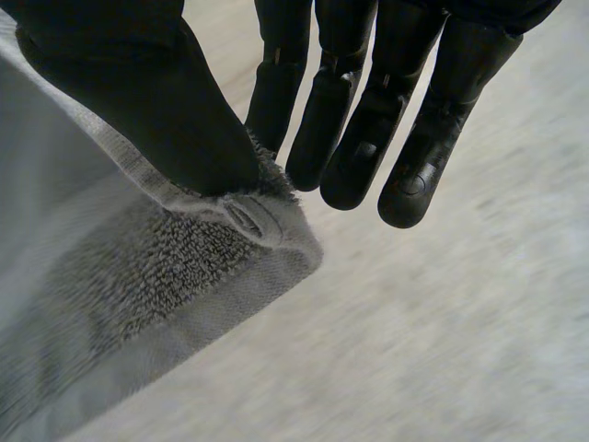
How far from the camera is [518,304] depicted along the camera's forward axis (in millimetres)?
585

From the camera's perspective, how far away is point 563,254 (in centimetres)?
60.5

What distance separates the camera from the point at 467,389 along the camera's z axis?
0.555m

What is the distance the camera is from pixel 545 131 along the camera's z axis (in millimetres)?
644

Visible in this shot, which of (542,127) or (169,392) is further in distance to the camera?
(542,127)

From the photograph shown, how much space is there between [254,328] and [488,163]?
485mm

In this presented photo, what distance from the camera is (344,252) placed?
593 mm

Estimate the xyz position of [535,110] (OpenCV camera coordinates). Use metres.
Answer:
(0.442, -0.194, 0.651)

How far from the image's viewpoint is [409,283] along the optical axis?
23.12 inches

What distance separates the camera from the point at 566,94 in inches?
25.82

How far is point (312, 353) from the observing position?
549 mm

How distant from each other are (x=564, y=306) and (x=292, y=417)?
474 millimetres

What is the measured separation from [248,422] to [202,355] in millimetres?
114

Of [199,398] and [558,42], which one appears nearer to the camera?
[199,398]

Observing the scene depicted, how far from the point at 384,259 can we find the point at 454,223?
0.442 feet

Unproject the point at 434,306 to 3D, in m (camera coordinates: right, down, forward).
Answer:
(0.230, 0.141, 0.578)

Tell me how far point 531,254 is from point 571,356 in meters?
0.169

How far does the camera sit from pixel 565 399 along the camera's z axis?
561mm

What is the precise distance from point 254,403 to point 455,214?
43.8cm

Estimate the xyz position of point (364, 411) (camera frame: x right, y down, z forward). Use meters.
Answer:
(0.110, 0.288, 0.537)
